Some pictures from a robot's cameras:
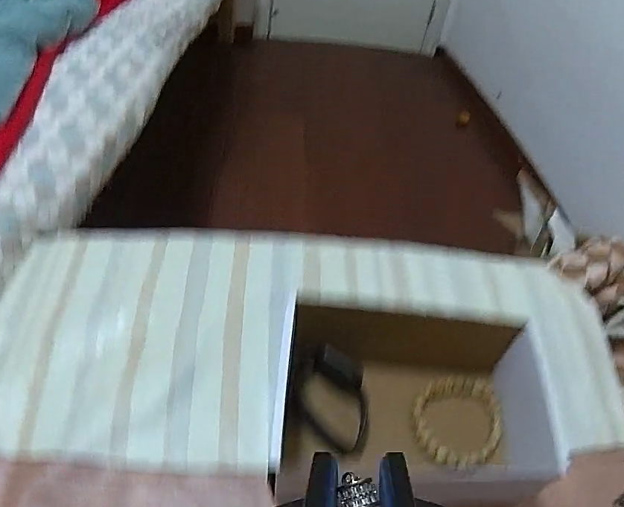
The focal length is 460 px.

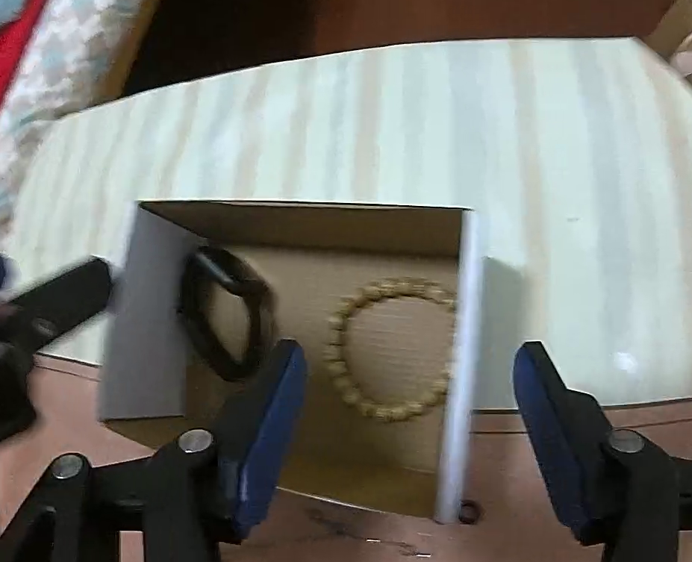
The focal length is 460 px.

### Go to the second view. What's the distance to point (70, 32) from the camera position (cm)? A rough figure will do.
43 centimeters

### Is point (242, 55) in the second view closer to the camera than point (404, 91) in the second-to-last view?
yes

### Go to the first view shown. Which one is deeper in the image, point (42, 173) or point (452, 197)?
point (452, 197)

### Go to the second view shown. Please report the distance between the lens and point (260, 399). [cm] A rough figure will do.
9 centimeters

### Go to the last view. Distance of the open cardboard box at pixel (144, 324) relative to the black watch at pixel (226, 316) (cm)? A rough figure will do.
5 centimeters

